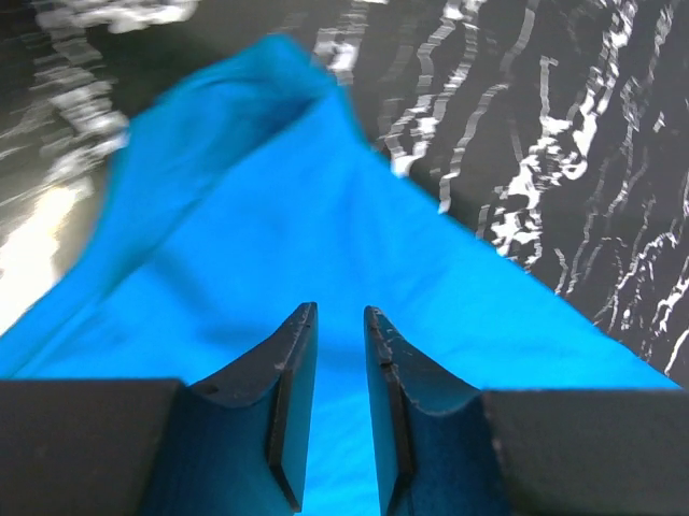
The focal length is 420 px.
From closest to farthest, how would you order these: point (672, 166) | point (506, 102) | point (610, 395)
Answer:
point (610, 395), point (506, 102), point (672, 166)

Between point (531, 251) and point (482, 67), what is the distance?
13.5cm

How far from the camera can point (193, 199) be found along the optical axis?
216 mm

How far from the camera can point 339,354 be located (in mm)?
260

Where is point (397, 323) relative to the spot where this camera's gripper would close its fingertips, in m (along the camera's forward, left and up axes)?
(0.125, -0.035, -0.021)

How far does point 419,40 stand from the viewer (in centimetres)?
25.1

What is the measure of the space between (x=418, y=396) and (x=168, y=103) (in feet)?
0.64

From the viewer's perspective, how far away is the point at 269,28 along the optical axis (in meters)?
0.22

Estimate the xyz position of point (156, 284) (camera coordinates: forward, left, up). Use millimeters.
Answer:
(216, 98, -12)

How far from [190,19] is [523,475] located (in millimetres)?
237

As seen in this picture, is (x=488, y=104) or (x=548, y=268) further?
(x=548, y=268)

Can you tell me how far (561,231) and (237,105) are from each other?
253 mm

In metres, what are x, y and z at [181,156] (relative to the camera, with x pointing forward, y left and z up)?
(0.210, 0.083, 0.053)

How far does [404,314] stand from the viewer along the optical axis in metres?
0.27

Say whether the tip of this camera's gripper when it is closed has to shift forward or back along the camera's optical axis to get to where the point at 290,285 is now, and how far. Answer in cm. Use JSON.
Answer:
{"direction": "forward", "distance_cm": 8.9}

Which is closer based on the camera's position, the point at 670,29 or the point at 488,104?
the point at 488,104

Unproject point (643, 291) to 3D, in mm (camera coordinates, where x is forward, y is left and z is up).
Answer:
(372, -266, -27)

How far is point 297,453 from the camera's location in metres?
0.10

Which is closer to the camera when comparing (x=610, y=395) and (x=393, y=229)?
(x=610, y=395)

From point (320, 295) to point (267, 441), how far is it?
18.7 centimetres

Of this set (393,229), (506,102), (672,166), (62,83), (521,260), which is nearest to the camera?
(62,83)

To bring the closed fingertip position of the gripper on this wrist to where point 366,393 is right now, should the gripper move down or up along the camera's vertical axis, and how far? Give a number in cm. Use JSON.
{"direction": "down", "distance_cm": 6.7}

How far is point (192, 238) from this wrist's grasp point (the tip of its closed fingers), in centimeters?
10.8

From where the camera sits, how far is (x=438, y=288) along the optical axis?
0.28m

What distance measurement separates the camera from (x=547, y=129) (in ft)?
0.98

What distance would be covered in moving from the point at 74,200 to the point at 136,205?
27 millimetres

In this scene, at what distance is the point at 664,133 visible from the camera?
13.65 inches
